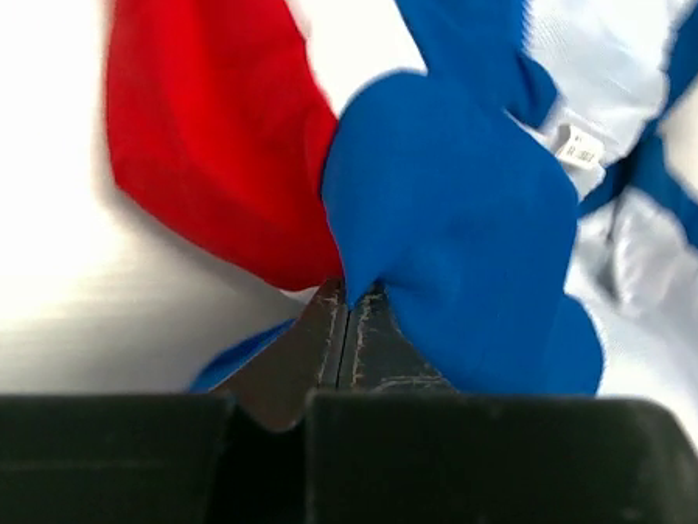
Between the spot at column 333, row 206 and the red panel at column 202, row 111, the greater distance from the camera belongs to the red panel at column 202, row 111.
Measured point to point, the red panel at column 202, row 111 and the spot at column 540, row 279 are 4.9 inches apart.
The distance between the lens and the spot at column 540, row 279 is 7.0 inches.
